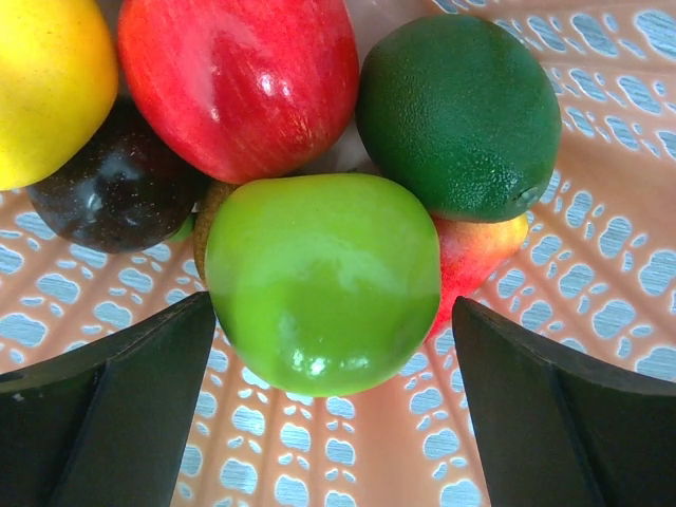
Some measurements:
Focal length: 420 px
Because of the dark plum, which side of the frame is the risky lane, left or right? Left
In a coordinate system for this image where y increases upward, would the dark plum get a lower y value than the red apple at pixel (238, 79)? Yes
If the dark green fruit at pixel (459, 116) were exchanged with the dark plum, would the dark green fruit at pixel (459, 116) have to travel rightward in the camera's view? No
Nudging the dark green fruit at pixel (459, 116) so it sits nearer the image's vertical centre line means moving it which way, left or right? Left
